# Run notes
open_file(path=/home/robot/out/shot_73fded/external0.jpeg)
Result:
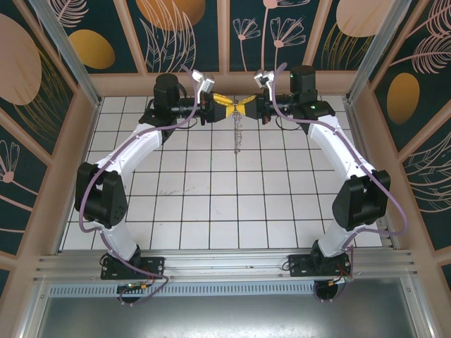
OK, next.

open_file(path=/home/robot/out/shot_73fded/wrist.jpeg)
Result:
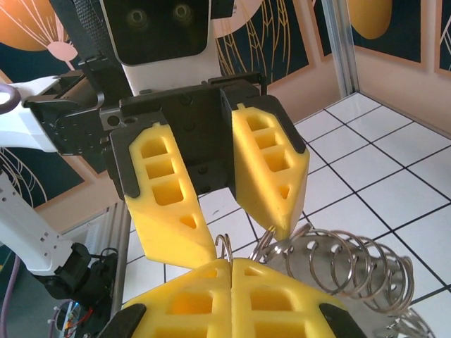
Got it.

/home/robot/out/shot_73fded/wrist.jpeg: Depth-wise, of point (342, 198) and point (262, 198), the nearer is point (262, 198).
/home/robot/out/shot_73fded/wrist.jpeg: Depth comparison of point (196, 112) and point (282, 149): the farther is point (196, 112).
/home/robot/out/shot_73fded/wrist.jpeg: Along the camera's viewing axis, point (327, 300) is 6.4 centimetres out.
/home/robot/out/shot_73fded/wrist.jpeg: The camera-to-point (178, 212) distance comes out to 10.1 centimetres.
